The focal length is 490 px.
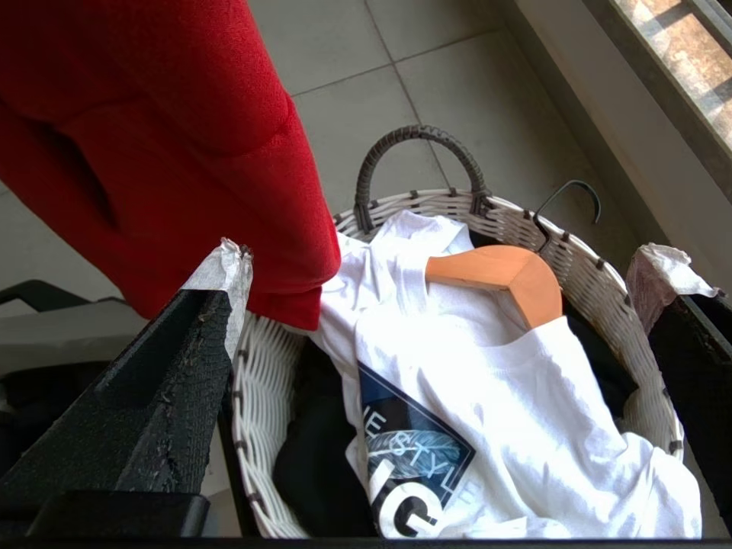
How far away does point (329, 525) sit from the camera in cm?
40.0

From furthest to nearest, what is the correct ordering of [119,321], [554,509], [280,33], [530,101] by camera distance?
[280,33] → [530,101] → [119,321] → [554,509]

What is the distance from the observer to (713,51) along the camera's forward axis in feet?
1.833

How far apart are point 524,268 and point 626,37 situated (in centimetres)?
40.6

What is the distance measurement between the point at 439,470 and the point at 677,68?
0.543 meters

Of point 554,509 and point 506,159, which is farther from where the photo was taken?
point 506,159

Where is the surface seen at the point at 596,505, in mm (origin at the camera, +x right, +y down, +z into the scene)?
(156, 156, 321)

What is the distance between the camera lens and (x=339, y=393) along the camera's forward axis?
44.0cm

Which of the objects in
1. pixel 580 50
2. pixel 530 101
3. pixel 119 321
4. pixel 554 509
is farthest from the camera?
pixel 530 101

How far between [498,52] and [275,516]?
94.7cm

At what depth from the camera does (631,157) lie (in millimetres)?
706

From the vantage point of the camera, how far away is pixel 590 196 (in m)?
0.821

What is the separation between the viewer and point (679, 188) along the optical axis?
620 mm

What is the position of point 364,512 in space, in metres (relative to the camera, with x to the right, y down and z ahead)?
(0.000, 0.190, 0.395)

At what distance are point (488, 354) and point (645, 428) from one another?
0.138 metres

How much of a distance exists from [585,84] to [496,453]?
65.9 cm

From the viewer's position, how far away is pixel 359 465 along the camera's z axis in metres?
0.399

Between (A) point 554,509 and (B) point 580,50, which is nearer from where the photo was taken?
(A) point 554,509

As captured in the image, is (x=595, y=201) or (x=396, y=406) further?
(x=595, y=201)

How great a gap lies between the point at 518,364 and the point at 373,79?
79.7 cm

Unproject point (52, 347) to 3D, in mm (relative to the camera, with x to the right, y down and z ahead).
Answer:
(-357, 84, 590)

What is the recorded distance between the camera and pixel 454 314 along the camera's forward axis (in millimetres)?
445

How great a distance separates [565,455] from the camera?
1.142ft
